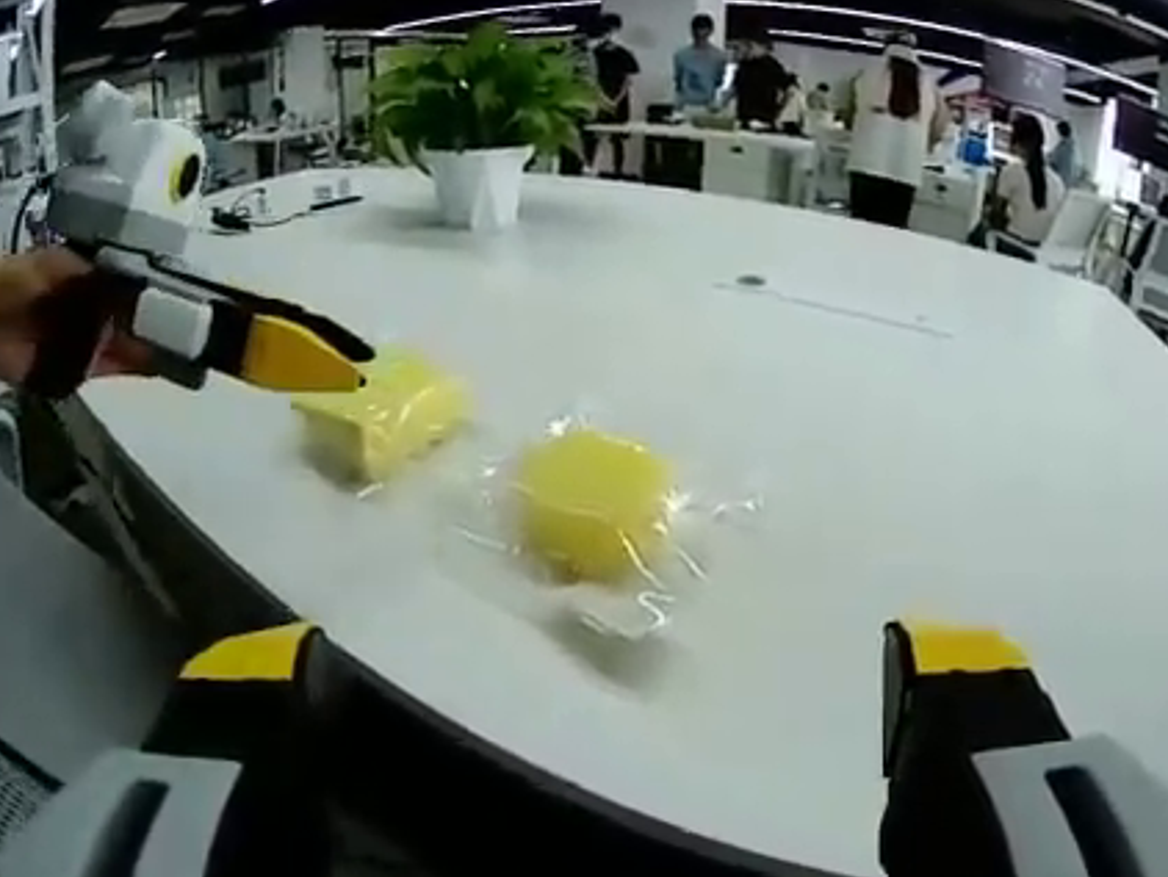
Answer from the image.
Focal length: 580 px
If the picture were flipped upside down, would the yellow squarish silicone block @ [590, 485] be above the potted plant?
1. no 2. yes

2

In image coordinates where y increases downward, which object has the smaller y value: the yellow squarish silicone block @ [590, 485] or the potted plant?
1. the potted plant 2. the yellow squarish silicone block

1

